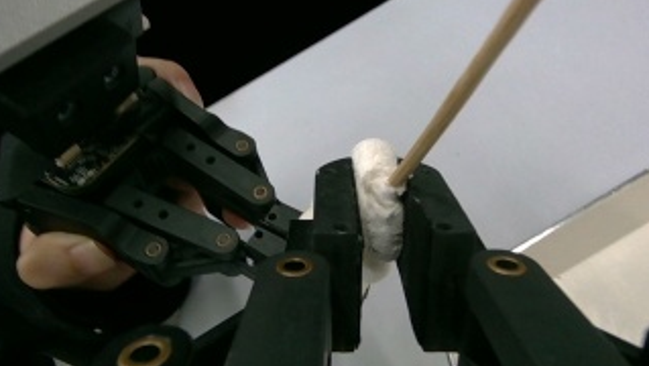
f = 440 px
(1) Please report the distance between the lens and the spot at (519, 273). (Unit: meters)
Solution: The z-distance from the camera to the spot at (519, 273) is 0.068 meters.
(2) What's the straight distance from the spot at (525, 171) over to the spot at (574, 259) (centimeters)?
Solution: Between the spot at (525, 171) and the spot at (574, 259), the distance is 5.6 centimeters.
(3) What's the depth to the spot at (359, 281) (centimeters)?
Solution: The spot at (359, 281) is at a depth of 7.9 centimeters.
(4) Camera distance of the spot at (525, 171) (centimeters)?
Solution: From the lens, the spot at (525, 171) is about 20.7 centimeters away.
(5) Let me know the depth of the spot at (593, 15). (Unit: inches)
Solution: In this image, the depth of the spot at (593, 15) is roughly 10.4 inches.
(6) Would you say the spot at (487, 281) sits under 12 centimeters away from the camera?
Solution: Yes
